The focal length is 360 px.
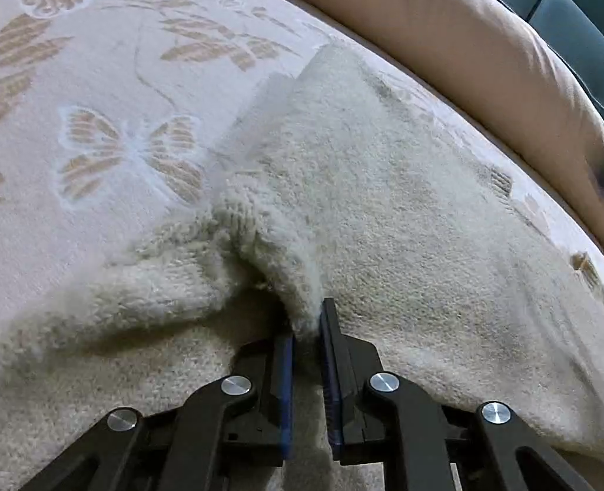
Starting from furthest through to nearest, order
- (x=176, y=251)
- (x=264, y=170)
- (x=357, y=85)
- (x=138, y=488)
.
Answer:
(x=357, y=85) > (x=264, y=170) > (x=176, y=251) > (x=138, y=488)

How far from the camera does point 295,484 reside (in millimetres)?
79

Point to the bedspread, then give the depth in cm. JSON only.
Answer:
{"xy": [2, 95], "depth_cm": 9.4}

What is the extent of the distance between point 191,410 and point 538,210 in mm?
452

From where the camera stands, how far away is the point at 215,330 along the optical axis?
9.8cm

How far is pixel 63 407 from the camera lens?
6.6 cm

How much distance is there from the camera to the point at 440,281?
152 mm

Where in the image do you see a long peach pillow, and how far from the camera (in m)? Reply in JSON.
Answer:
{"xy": [414, 6], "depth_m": 0.437}

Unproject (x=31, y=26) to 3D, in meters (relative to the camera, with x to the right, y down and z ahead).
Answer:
(-0.142, -0.112, 0.124)

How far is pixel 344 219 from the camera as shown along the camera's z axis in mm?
141

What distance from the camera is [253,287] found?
107 mm

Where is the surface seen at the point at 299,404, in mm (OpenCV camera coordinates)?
(0, 46, 98)

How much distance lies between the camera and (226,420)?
6.9 centimetres

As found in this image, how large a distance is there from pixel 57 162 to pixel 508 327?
206 mm

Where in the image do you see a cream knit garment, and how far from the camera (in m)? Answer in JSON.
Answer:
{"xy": [414, 242], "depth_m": 0.157}

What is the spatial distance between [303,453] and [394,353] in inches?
2.02

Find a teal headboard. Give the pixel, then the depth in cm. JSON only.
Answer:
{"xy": [561, 6], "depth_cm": 96.1}

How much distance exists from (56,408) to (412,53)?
571mm

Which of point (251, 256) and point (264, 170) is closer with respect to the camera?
point (251, 256)

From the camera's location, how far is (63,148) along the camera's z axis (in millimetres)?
98

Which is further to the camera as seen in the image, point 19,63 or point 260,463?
point 19,63
